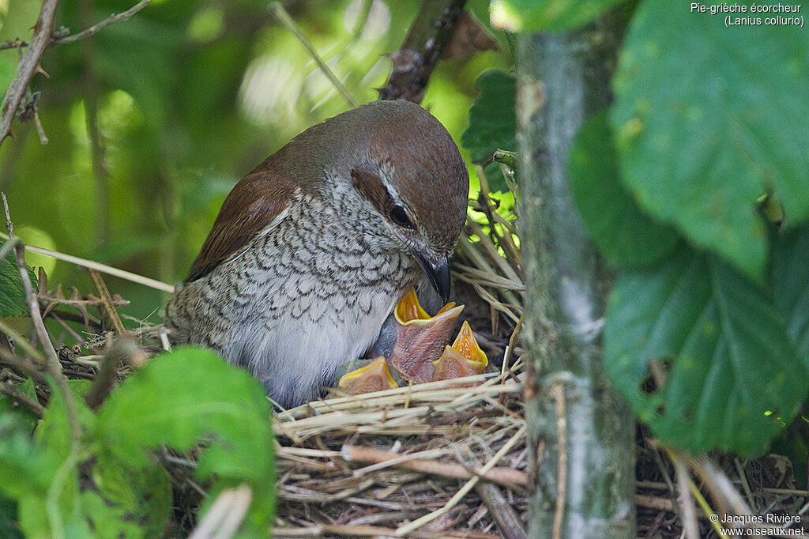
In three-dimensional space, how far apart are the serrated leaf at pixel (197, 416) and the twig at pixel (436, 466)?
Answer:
Roughly 6.4 cm
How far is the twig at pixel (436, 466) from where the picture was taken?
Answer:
Roughly 22.2 cm
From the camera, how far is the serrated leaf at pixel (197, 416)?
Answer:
Roughly 17.6 cm
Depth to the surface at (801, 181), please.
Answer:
Roughly 16.1 cm
